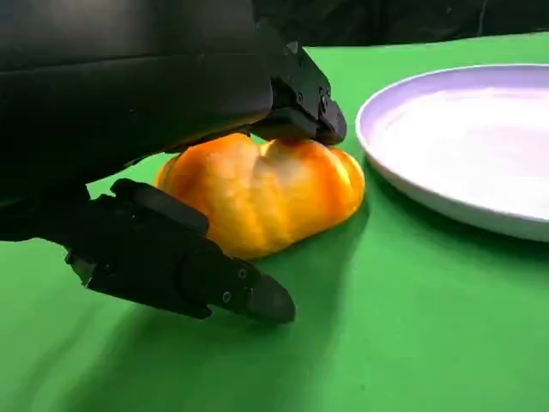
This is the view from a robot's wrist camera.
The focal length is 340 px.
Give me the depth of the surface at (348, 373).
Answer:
112 millimetres
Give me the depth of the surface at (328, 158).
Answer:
146 millimetres
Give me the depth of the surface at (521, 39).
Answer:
409 millimetres
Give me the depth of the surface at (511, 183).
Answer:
177 millimetres
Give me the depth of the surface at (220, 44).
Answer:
75 millimetres
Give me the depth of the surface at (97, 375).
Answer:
123 millimetres
